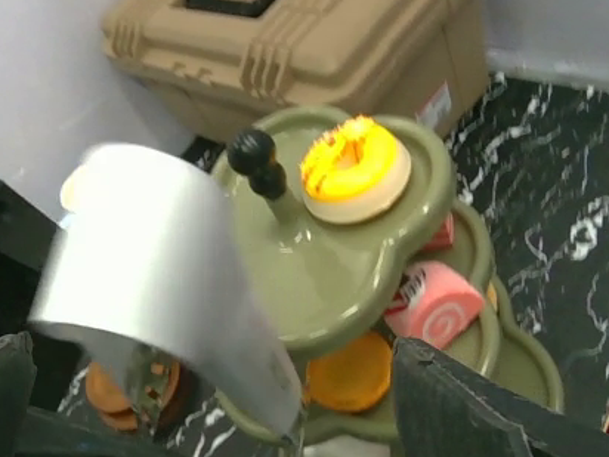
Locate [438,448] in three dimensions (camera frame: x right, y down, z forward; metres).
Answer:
(0.024, 0.039, 0.115)

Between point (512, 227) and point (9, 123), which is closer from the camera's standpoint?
point (512, 227)

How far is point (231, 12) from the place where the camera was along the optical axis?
69.4 centimetres

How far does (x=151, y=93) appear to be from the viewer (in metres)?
0.947

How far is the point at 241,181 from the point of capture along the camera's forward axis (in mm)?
468

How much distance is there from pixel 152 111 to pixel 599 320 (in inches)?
26.33

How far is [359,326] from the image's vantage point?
0.349 meters

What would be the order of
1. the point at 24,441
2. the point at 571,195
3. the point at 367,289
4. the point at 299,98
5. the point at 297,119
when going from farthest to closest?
the point at 571,195 > the point at 299,98 > the point at 297,119 > the point at 367,289 > the point at 24,441

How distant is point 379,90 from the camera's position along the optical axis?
1.973ft

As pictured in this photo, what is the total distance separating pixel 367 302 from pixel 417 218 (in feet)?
0.189

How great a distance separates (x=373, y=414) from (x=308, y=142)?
194 mm

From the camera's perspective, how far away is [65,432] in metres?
0.216

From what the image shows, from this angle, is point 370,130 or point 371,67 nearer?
point 370,130

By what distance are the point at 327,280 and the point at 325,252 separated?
22 millimetres

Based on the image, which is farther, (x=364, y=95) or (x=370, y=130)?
(x=364, y=95)

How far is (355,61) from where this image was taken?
22.91 inches

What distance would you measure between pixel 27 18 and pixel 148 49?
0.542 feet

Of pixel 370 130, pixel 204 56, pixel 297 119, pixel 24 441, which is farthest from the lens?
pixel 204 56

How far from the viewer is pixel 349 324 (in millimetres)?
346

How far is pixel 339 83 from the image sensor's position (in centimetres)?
58.1

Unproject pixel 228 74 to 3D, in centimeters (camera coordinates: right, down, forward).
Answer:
(-8.1, -15.8, 67.2)

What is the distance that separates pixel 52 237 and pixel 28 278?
2.2 cm

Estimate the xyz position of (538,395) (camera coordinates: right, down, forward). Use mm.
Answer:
(190, 137, 534)
